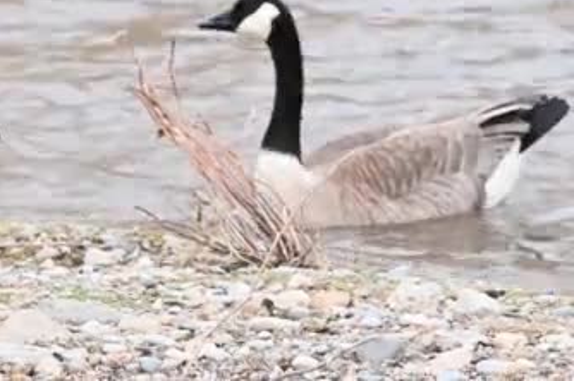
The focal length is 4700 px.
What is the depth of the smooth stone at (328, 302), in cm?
1461.7
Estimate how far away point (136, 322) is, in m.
13.703
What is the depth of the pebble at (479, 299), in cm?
1524.6
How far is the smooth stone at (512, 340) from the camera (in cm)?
1332.8
